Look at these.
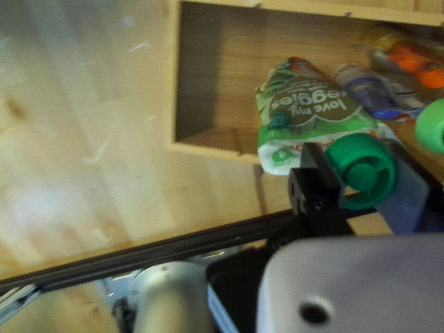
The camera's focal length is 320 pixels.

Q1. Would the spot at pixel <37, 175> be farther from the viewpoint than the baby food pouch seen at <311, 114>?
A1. yes

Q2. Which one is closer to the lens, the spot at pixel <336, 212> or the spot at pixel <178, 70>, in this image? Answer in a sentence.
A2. Of the spot at pixel <336, 212> and the spot at pixel <178, 70>, nearest the camera position is the spot at pixel <336, 212>.

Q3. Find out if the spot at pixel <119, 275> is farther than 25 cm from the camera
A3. yes

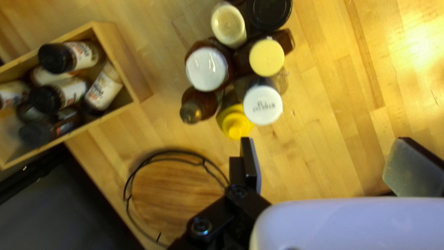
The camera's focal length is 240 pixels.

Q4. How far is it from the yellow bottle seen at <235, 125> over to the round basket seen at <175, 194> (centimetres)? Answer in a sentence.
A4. The direct distance between the yellow bottle seen at <235, 125> and the round basket seen at <175, 194> works out to 27.9 cm.

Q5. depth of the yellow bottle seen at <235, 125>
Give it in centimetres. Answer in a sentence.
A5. The depth of the yellow bottle seen at <235, 125> is 33.6 cm.

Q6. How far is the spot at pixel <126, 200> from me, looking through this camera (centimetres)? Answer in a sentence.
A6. The distance between the lens and the spot at pixel <126, 200> is 59.2 cm.

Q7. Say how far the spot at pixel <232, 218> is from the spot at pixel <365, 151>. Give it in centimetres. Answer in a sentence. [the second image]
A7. The 3D distance between the spot at pixel <232, 218> and the spot at pixel <365, 151> comes to 46.6 cm.

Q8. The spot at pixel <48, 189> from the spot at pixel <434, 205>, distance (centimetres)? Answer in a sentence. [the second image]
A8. The vector from the spot at pixel <48, 189> to the spot at pixel <434, 205> has a length of 78.0 cm.

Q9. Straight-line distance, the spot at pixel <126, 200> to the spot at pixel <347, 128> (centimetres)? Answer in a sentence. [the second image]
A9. The distance from the spot at pixel <126, 200> to the spot at pixel <347, 128> is 51.7 cm.

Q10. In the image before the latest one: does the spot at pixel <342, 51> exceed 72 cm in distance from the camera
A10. no

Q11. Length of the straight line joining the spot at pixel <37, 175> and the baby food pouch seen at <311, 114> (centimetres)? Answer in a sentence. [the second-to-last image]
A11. The direct distance between the spot at pixel <37, 175> and the baby food pouch seen at <311, 114> works out to 29.9 cm.

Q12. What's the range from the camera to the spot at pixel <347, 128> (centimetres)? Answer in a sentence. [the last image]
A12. The camera sees the spot at pixel <347, 128> at a depth of 46.2 cm.

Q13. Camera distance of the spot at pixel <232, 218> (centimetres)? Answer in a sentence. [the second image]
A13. Looking through the camera, the spot at pixel <232, 218> is about 9.9 cm away.

